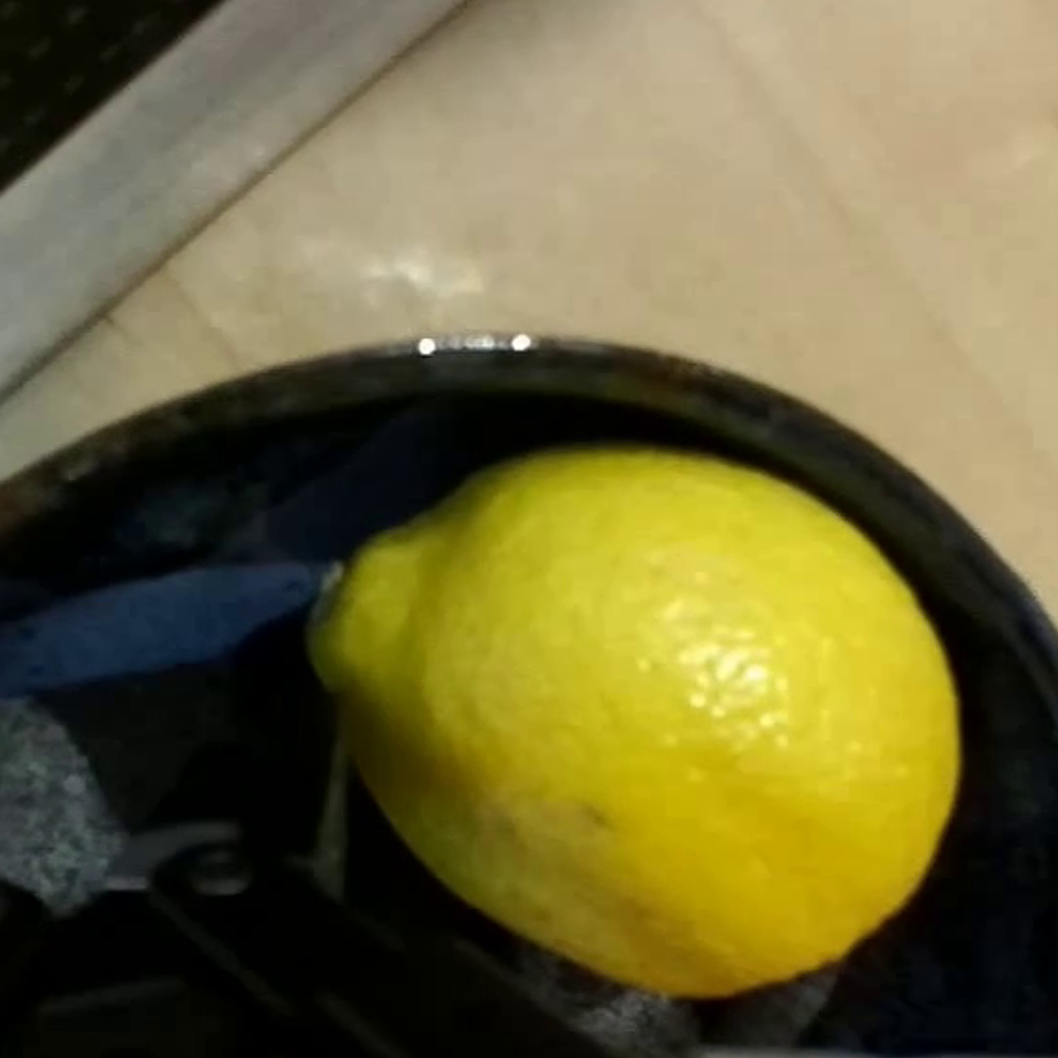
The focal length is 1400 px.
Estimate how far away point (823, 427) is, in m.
0.15
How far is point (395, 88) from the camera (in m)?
0.19
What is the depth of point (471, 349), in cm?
14.0
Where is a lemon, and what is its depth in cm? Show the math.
Pixel: (630, 661)
Edge pixels: (497, 466), (815, 966)
Size in pixels = √((815 - 497)² + (966 - 466)²) = 593 px
Actual size ≈ 6.7 cm
Depth = focal length · actual size / size in pixels = 1400 · 6.7 / 593 = 15.8 cm
